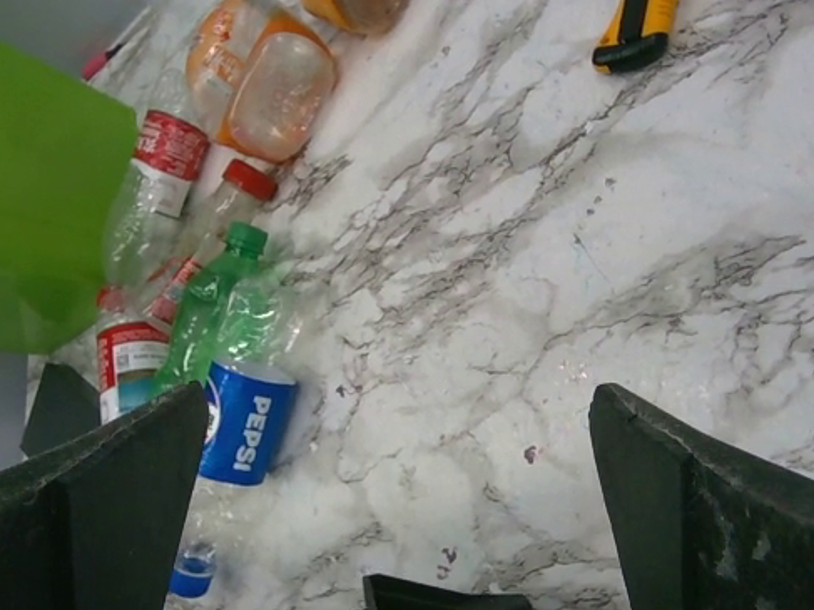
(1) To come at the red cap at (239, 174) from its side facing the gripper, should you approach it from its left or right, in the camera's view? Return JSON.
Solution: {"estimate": "right"}
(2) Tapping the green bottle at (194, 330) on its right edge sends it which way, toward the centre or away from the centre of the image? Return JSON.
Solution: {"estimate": "away from the centre"}
